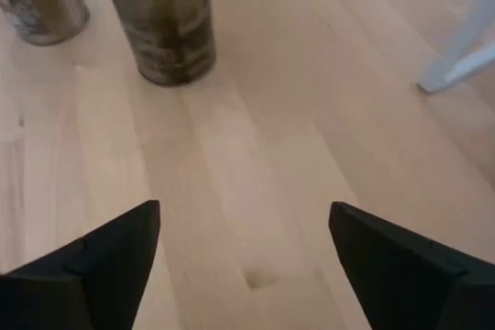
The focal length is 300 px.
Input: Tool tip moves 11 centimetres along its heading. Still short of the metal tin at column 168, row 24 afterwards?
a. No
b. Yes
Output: b
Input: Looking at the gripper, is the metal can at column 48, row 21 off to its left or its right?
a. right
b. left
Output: b
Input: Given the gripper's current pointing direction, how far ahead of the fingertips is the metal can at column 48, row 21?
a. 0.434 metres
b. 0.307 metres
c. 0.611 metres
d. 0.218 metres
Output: d
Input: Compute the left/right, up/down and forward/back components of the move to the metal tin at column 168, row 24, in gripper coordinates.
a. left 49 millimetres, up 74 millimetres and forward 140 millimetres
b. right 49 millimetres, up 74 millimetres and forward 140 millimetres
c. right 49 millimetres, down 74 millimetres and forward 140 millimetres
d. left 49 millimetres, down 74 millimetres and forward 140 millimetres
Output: a
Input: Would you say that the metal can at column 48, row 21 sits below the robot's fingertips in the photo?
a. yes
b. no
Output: b
